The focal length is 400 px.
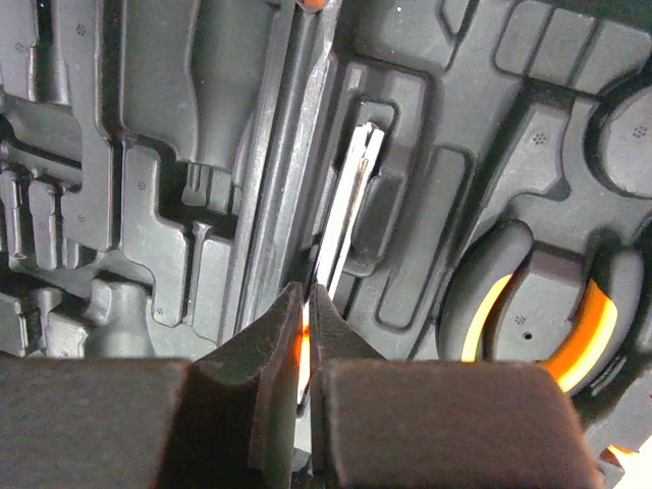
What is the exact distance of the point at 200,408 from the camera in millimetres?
43

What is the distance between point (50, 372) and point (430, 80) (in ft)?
0.416

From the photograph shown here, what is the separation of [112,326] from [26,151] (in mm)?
91

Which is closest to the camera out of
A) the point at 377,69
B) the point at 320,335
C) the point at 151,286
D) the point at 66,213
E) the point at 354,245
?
the point at 320,335

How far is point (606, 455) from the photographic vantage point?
0.479 ft

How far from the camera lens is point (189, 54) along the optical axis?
0.141 meters

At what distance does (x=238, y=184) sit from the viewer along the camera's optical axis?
0.144m

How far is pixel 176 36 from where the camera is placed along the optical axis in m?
0.139

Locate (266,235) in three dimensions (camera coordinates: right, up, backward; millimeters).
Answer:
(-20, 2, -142)

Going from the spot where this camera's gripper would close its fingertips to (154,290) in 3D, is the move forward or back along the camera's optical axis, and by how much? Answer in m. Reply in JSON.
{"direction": "forward", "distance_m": 0.024}

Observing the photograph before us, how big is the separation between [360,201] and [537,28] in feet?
0.252

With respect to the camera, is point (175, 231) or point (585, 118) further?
point (175, 231)

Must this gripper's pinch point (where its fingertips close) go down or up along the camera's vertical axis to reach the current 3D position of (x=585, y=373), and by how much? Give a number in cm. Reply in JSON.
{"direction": "down", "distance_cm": 2.7}

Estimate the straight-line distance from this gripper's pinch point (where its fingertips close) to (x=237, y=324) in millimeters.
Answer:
34

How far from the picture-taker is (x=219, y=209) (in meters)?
0.171

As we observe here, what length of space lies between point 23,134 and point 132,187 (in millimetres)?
68

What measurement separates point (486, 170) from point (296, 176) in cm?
6.3

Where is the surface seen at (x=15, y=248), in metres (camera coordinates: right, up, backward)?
(-0.142, -0.003, -0.181)

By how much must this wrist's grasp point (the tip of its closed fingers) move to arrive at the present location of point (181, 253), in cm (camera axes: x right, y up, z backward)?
(-5.2, 1.5, -1.3)

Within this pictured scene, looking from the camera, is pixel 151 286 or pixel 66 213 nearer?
pixel 66 213

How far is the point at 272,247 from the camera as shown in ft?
0.469

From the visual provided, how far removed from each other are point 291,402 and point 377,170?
0.078 m

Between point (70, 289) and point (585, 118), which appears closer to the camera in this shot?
point (585, 118)

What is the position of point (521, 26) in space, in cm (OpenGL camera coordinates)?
(6.2, 6.7, -12.3)

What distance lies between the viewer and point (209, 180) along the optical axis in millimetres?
168

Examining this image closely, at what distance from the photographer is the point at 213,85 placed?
5.70 inches

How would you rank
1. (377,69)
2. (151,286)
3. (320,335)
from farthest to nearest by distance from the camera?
1. (151,286)
2. (377,69)
3. (320,335)
